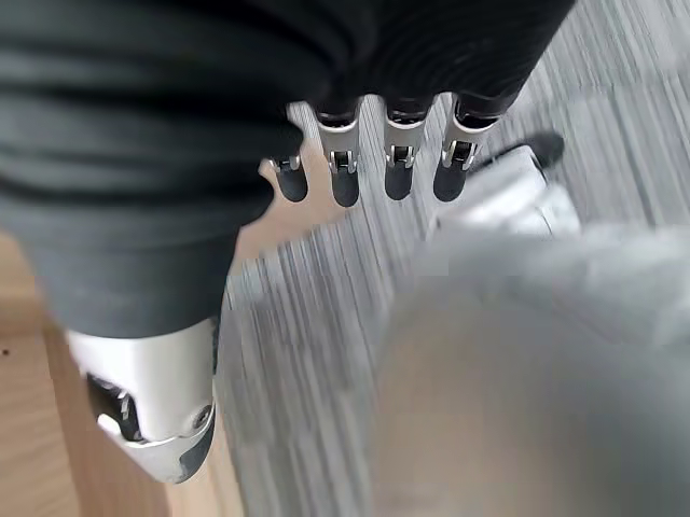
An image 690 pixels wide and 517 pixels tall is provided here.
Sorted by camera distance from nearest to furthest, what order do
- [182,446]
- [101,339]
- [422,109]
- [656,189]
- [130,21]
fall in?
[130,21], [101,339], [182,446], [422,109], [656,189]

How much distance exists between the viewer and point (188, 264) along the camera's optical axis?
6.2 centimetres

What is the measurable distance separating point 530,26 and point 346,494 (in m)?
0.74

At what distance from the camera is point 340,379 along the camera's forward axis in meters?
0.65

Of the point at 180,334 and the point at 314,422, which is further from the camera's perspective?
the point at 314,422

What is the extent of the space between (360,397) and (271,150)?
0.64 m

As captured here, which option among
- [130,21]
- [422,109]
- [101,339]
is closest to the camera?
[130,21]

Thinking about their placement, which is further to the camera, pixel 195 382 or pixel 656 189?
pixel 656 189

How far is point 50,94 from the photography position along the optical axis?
40 millimetres

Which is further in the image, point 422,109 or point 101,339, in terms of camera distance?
point 422,109

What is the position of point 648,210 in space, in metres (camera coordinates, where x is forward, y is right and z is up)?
(0.527, 0.500, 0.101)

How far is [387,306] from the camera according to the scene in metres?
0.63

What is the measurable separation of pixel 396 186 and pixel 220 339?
62.7cm

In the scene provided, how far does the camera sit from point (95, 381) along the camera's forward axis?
0.07m

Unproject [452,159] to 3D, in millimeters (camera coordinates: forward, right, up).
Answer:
(151, 55, 51)

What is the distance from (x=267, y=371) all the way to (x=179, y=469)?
0.63 metres

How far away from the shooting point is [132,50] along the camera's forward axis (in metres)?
0.04

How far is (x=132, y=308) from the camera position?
59 millimetres

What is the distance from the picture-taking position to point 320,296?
2.196 ft

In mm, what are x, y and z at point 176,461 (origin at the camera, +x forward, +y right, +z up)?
(85, -38, -47)

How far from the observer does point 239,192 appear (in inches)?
2.37

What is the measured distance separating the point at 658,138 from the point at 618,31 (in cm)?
19.4

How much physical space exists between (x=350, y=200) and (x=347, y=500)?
648 millimetres
